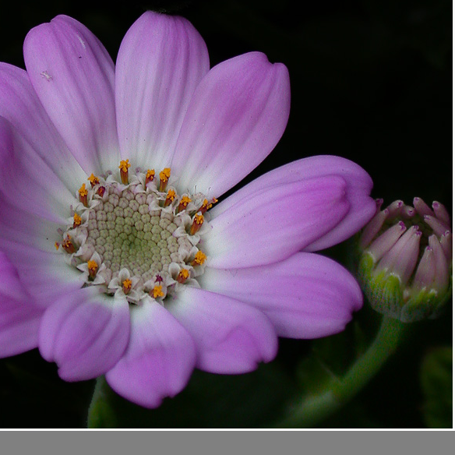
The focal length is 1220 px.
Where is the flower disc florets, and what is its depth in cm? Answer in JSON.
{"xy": [137, 234], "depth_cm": 13.5}
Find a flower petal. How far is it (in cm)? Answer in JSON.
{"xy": [315, 171], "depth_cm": 12.6}
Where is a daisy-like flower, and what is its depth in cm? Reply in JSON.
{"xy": [142, 211], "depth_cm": 13.6}
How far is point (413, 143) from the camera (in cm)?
15.7
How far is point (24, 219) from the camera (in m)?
0.126
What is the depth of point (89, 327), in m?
0.116
